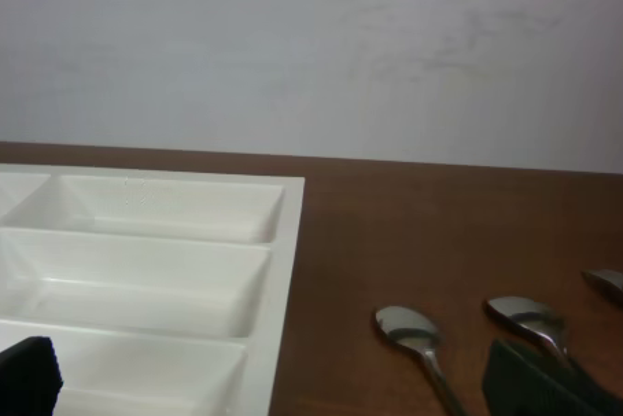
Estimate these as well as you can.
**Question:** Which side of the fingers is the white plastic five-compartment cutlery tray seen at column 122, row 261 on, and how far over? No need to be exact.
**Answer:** left 5 in

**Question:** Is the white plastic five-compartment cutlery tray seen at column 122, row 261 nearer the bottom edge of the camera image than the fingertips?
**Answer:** no

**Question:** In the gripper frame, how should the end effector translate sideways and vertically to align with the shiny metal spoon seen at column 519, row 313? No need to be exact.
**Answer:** right 8 in / down 6 in

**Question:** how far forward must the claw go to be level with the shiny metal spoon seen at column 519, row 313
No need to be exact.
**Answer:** about 8 in

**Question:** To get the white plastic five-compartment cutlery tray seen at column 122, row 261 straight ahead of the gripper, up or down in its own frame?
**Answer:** down

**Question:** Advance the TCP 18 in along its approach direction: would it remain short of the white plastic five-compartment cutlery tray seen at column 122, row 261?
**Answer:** no

